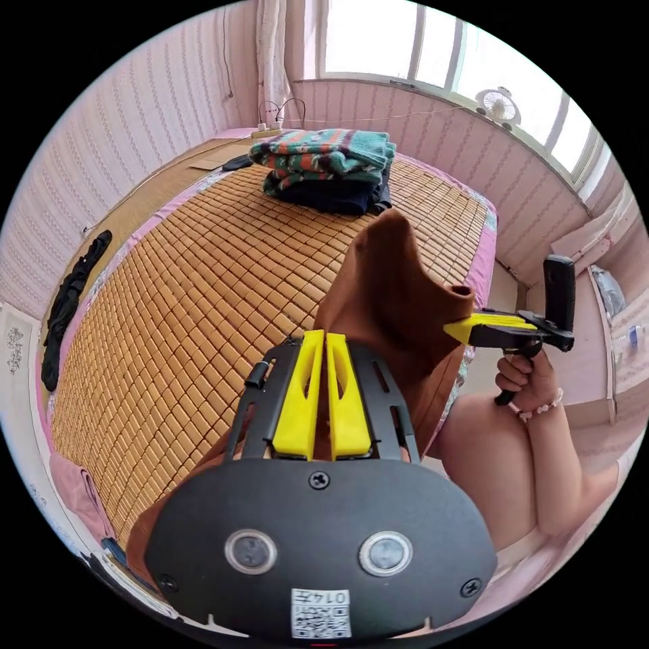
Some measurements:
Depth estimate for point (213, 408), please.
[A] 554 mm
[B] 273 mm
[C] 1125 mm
B
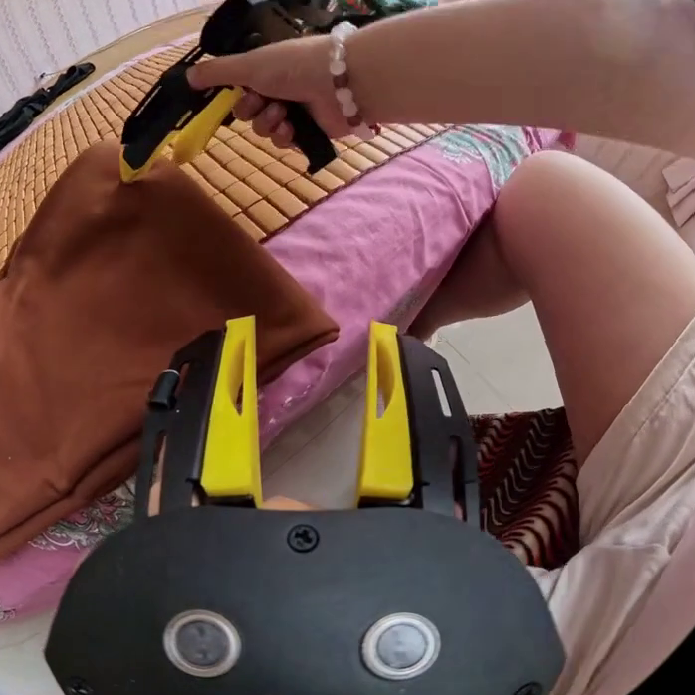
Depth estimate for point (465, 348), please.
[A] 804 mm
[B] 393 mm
A
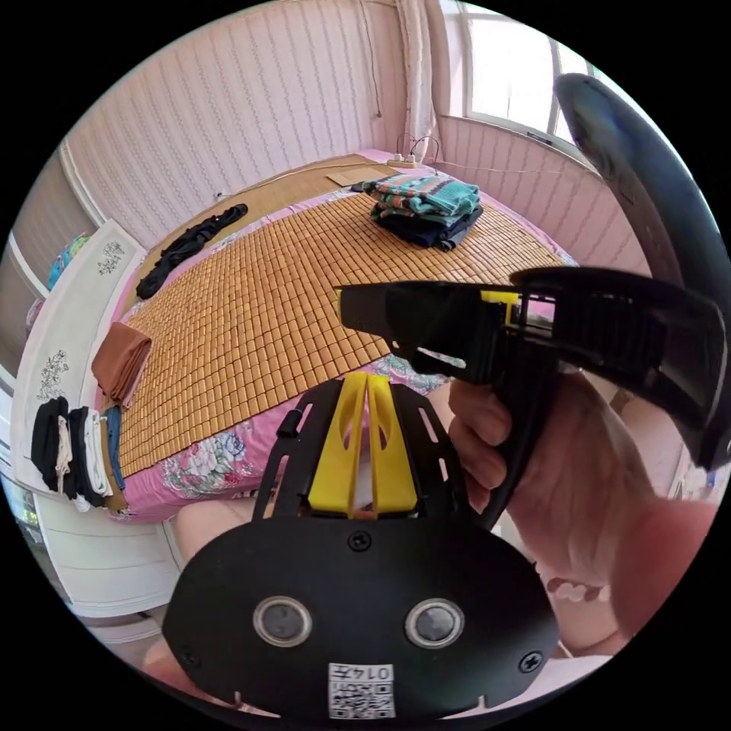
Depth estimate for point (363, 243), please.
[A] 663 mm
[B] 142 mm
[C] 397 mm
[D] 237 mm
A
